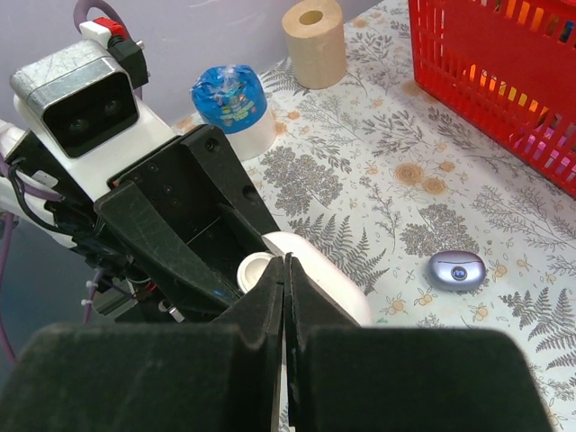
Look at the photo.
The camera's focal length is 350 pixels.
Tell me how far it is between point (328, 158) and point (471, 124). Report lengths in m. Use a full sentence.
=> The vector from point (328, 158) to point (471, 124) has a length of 0.222 meters.
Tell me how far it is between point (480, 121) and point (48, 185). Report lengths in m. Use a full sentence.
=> The vector from point (480, 121) to point (48, 185) has a length of 0.535 meters.
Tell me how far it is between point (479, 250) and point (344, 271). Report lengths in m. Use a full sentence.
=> The vector from point (479, 250) to point (344, 271) has a length of 0.171 meters.
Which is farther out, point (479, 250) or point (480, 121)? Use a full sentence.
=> Of point (479, 250) and point (480, 121), the one with the larger depth is point (480, 121).
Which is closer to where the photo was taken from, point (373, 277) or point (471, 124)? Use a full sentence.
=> Of point (373, 277) and point (471, 124), the shallower in depth is point (373, 277).
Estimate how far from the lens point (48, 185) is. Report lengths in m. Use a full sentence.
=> Looking through the camera, point (48, 185) is about 0.240 meters away.
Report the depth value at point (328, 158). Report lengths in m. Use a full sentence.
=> The camera sees point (328, 158) at a depth of 0.567 meters.
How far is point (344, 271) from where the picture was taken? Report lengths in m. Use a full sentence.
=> Point (344, 271) sits 0.469 meters from the camera.
